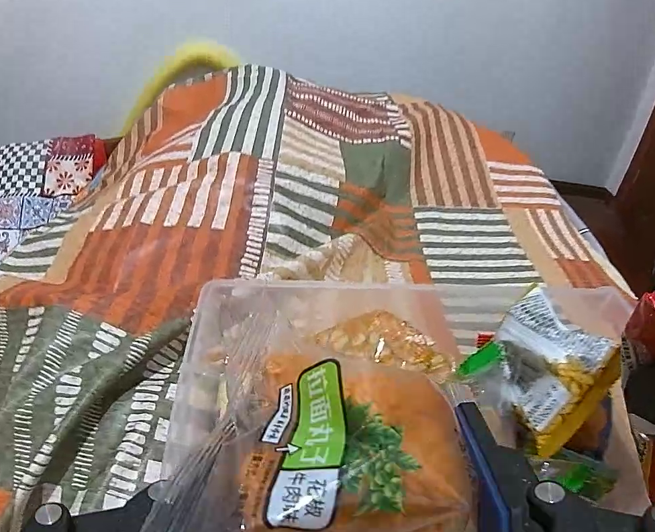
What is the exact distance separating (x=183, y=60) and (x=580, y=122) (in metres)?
1.768

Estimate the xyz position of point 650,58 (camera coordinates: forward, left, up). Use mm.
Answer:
(1426, -1604, 1131)

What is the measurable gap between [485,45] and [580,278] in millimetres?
1347

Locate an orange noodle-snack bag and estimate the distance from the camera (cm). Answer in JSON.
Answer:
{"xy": [358, 449], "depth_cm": 8.3}

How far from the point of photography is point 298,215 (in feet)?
1.412

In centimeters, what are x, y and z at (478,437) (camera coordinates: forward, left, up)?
(9.0, -3.7, -4.2)

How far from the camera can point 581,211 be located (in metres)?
1.826

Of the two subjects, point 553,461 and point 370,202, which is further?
point 370,202

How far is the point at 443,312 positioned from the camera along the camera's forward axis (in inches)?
8.30

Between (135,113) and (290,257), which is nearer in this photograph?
(290,257)

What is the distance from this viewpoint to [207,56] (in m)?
1.214

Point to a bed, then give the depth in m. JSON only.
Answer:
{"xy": [88, 302], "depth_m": 0.234}

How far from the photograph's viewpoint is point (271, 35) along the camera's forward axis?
1.221 m

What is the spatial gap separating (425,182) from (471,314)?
0.372 metres

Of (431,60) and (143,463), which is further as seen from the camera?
(431,60)

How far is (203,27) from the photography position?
1143 mm

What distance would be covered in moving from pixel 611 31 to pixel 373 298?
2.025 meters

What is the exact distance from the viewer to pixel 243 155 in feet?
1.439

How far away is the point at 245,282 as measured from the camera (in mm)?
202

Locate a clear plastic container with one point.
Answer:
(237, 302)
